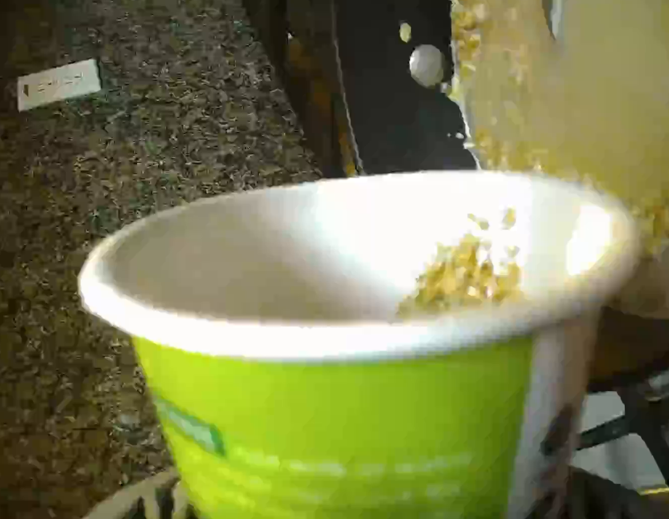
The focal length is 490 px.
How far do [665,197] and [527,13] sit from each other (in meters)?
0.068

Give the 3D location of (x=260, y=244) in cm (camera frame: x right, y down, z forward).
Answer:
(-1.7, -0.4, 11.6)

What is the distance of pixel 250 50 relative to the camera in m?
0.728

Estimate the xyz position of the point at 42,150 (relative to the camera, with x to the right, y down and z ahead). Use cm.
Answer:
(-36.2, -13.8, 60.9)

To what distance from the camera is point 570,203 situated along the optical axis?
0.085 metres

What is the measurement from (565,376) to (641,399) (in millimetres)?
181

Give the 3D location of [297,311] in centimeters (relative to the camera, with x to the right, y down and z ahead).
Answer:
(-0.9, 1.2, 11.9)

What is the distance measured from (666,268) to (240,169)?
55.5 cm

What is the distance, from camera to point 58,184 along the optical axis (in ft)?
1.918

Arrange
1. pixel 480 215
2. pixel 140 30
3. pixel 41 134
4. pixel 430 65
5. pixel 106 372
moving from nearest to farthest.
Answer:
pixel 480 215, pixel 430 65, pixel 106 372, pixel 41 134, pixel 140 30

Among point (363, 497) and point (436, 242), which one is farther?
point (436, 242)

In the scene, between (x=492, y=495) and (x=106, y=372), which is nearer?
(x=492, y=495)

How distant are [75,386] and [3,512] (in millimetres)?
132

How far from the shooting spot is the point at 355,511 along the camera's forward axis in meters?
0.059

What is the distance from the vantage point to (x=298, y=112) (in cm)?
57.9

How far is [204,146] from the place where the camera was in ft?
2.066

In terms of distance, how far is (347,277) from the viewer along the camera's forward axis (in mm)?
123

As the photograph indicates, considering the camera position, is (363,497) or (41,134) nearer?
(363,497)

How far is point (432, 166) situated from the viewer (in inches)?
6.99

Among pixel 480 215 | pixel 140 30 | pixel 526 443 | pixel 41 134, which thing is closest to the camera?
pixel 526 443

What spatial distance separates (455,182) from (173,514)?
90 millimetres

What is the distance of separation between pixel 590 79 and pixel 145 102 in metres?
0.643

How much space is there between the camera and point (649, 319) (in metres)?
0.112
